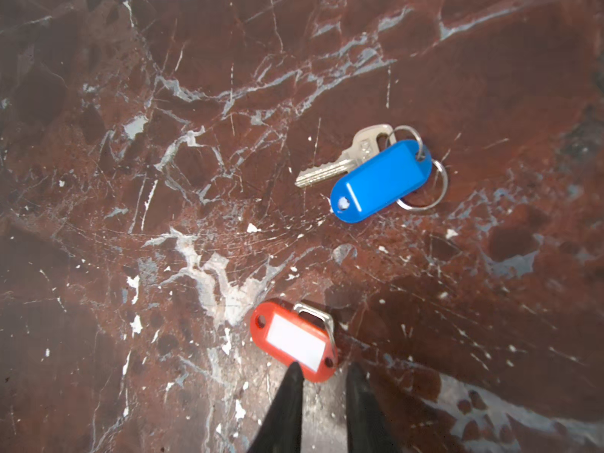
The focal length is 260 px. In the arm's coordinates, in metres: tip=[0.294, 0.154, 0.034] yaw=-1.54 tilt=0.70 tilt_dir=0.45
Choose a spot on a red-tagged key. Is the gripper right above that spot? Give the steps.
Red-tagged key: pixel (288, 337)
Going straight down, the gripper lands at: (333, 356)
Offset right in the image ≈ -0.022 m
Offset up in the image ≈ 0.007 m
Image right, in the arm's axes = (cos(yaw), sin(yaw)) = (cos(-1.54), sin(-1.54)) = (0.031, -1.000)
Image up, in the arm's axes = (-sin(yaw), cos(yaw)) = (1.000, 0.031)
Move = offset right * image right + offset up * image up = -0.022 * (0.031, -1.000) + 0.007 * (1.000, 0.031) = (0.006, 0.022) m
Target = tip + move = (0.294, 0.154) + (0.006, 0.022) = (0.300, 0.176) m
Distance to move = sqrt(0.006^2 + 0.022^2) = 0.023 m
Lined up (within 0.02 m)? 0.023 >= 0.02, so no
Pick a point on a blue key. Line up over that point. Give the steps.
Blue key: pixel (392, 175)
Going straight down, the gripper lands at: (333, 356)
Offset right in the image ≈ 0.029 m
Offset up in the image ≈ 0.075 m
Image right, in the arm's axes = (cos(yaw), sin(yaw)) = (cos(-1.54), sin(-1.54)) = (0.031, -1.000)
Image up, in the arm's axes = (-sin(yaw), cos(yaw)) = (1.000, 0.031)
Move = offset right * image right + offset up * image up = 0.029 * (0.031, -1.000) + 0.075 * (1.000, 0.031) = (0.076, -0.027) m
Target = tip + move = (0.294, 0.154) + (0.076, -0.027) = (0.370, 0.127) m
Distance to move = sqrt(0.076^2 + (-0.027)^2) = 0.081 m
Already lined up (within 0.02 m)? 0.081 >= 0.02, so no
